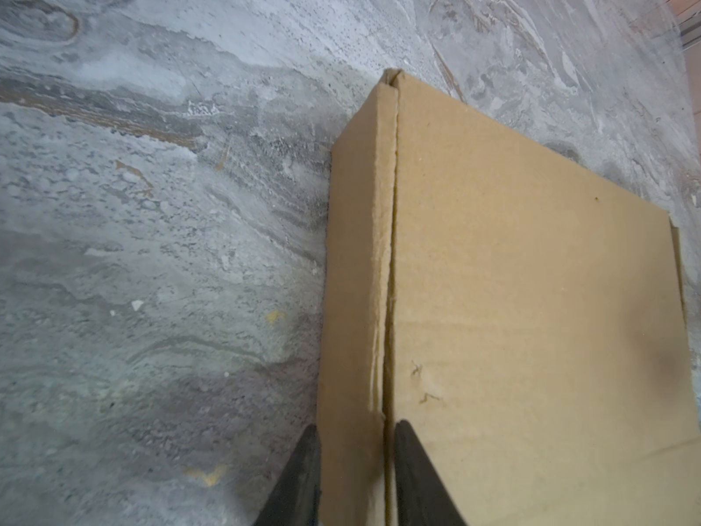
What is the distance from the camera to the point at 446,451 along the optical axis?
104mm

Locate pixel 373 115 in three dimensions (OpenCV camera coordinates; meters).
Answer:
(0.009, -0.052, 0.113)

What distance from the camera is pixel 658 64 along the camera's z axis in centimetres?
43.5

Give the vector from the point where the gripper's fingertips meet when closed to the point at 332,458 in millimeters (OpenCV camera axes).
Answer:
(-8, 17, 18)

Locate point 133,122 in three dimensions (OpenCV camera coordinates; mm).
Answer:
(-85, -51, 119)

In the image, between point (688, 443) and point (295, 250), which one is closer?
point (295, 250)

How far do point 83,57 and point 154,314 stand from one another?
93 mm

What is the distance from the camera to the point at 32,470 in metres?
0.09

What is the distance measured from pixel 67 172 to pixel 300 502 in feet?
0.42

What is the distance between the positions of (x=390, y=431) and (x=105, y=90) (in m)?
0.16

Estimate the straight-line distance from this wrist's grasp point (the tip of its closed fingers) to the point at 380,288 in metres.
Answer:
0.05

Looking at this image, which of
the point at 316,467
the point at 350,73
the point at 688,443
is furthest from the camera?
the point at 688,443

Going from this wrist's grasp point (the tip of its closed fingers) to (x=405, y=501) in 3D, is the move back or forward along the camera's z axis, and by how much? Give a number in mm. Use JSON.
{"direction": "back", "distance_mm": 20}

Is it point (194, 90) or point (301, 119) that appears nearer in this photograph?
point (194, 90)

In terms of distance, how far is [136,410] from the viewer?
107mm

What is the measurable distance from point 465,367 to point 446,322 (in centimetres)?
1.9

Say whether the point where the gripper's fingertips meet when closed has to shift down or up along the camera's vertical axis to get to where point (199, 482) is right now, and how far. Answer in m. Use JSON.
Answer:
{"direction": "down", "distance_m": 0.026}

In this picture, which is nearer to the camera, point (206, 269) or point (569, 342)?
point (206, 269)

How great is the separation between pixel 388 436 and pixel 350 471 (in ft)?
0.06

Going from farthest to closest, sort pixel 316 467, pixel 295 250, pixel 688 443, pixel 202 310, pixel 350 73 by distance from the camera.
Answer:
pixel 688 443 > pixel 350 73 > pixel 295 250 > pixel 202 310 > pixel 316 467

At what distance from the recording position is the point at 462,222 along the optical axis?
0.12 m

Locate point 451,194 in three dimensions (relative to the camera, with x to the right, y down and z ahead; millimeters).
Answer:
(43, -26, 123)

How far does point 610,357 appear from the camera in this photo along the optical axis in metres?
0.16

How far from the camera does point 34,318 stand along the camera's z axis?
0.324 feet

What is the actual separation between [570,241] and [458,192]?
3.35 inches

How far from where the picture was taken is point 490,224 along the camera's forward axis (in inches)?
5.20

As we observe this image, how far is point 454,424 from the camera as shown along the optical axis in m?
0.11
